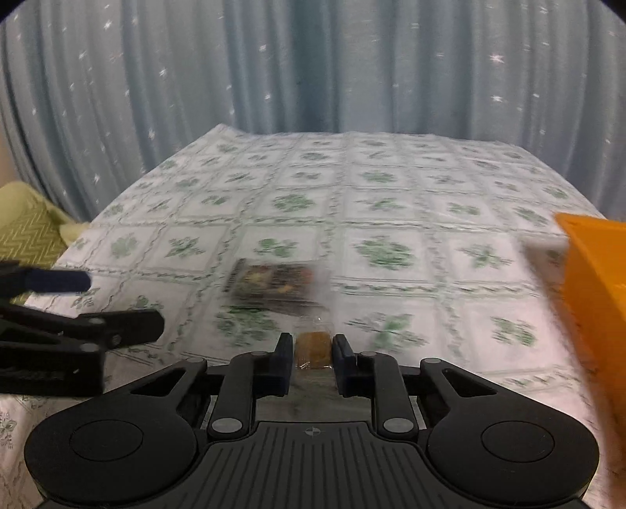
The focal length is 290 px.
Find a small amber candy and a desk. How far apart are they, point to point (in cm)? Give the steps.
Small amber candy: at (312, 349), depth: about 13.1 cm
Desk: at (391, 204), depth: about 32.0 cm
Offset in the image plane: about 14.4 cm
Depth offset = 32.0 - 13.1 = 18.9 cm
Total distance = sqrt(offset in the image plane^2 + depth offset^2) = sqrt(14.4^2 + 18.9^2) = 23.8 cm
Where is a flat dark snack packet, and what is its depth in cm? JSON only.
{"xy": [274, 284], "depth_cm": 21.1}
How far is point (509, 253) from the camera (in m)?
0.241
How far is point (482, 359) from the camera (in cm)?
16.6
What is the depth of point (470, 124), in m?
0.573
